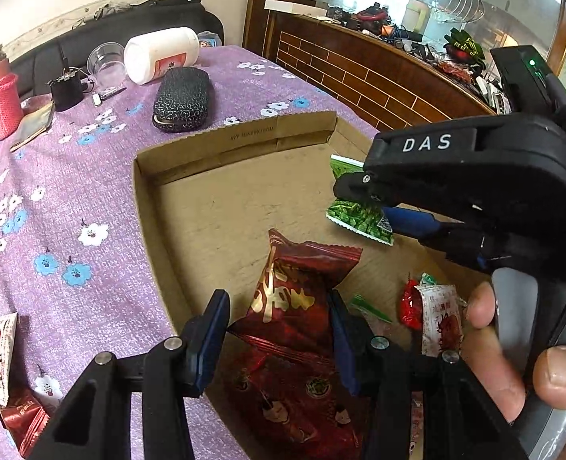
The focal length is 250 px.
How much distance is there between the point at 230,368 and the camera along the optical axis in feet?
0.369

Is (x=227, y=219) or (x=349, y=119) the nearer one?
(x=227, y=219)

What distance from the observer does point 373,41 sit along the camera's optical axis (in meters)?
0.617

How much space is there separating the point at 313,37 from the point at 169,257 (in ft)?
3.533

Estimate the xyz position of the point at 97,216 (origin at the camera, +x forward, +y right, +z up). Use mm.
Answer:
(157, -149, 11)

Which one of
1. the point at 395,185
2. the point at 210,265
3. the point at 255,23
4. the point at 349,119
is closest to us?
the point at 395,185

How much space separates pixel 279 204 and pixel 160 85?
0.216 m

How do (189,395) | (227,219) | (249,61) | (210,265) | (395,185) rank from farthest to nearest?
(249,61)
(227,219)
(210,265)
(395,185)
(189,395)

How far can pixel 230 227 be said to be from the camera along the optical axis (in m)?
0.174

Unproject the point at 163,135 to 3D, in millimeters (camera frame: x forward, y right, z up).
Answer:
(223, -125, 99)

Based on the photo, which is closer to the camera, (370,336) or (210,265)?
(370,336)

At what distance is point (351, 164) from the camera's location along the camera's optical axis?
0.562 feet

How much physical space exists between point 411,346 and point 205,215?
0.178m

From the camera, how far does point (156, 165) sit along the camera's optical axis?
0.167 m

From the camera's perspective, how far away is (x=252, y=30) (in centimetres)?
112.6

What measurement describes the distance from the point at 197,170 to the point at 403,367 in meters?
0.197

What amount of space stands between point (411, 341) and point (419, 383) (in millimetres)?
99

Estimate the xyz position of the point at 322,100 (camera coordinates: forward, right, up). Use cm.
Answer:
(31.5, 5.8, 18.5)

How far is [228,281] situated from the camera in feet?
0.493

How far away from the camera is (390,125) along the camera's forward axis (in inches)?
29.76

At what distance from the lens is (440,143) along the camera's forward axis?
0.215 ft

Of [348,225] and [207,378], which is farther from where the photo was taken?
[348,225]

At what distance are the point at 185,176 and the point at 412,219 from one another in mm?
179
